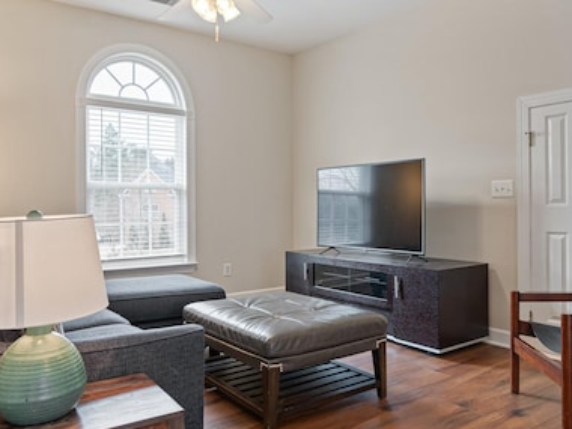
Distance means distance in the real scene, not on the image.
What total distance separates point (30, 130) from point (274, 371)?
3.07m

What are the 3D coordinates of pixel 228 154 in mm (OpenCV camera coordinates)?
(-589, -625, 5191)

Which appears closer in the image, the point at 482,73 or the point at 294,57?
the point at 482,73

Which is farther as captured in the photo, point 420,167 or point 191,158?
point 191,158

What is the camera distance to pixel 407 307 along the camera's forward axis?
3.57m

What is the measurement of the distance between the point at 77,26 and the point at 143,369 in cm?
359

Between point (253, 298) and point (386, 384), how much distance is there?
0.93 meters

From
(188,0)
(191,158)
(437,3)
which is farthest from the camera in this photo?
(191,158)

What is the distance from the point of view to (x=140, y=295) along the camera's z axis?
329 centimetres

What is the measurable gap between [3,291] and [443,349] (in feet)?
9.38

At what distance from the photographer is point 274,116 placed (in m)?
5.52

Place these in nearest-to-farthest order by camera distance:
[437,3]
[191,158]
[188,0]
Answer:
[188,0] → [437,3] → [191,158]

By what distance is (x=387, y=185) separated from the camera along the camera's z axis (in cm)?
391

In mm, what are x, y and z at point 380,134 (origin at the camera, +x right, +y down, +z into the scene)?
(879, -742, 4586)

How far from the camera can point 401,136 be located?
438 centimetres

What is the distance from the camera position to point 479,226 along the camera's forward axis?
3761 mm

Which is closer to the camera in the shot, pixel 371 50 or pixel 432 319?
pixel 432 319

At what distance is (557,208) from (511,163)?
465 mm

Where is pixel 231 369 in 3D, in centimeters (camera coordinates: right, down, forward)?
(-32, 91, 300)

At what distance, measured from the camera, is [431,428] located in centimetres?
234

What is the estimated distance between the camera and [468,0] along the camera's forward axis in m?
3.77

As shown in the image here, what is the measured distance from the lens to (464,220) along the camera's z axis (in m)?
3.87

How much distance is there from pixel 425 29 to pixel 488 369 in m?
2.73
